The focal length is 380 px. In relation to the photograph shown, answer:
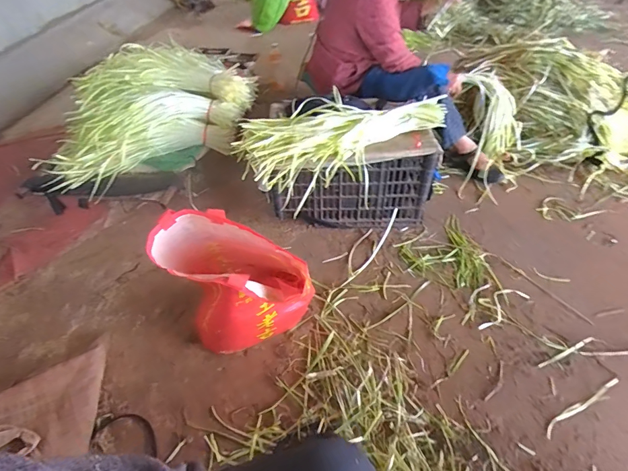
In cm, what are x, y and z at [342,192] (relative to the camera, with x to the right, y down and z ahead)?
(8.9, -13.7, 119.5)

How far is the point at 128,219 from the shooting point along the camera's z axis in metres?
1.28

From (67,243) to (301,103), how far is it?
36.32 inches

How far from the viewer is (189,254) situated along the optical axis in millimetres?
938

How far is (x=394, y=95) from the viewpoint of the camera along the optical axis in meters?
1.30

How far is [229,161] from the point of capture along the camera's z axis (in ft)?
4.56

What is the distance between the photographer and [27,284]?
1118mm

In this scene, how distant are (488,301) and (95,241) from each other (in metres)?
1.23

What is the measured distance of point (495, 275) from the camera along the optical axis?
113.6 centimetres

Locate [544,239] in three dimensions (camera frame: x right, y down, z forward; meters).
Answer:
(0.757, 0.014, 1.246)

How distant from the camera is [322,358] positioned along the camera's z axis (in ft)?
3.09

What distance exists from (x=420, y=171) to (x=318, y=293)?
476mm

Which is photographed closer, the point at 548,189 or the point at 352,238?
the point at 352,238

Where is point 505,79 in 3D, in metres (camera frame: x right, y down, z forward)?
(0.757, -0.617, 1.495)

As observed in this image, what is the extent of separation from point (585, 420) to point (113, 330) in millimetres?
1167

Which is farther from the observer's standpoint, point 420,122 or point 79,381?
point 420,122

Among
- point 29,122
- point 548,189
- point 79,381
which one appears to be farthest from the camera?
point 29,122

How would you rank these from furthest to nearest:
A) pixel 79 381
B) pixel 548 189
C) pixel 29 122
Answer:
1. pixel 29 122
2. pixel 548 189
3. pixel 79 381

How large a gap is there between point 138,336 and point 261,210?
0.55 meters

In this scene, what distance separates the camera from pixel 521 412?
2.808 feet

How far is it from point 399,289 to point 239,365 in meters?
0.49

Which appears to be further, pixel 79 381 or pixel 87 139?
pixel 87 139

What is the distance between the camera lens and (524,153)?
1484 millimetres
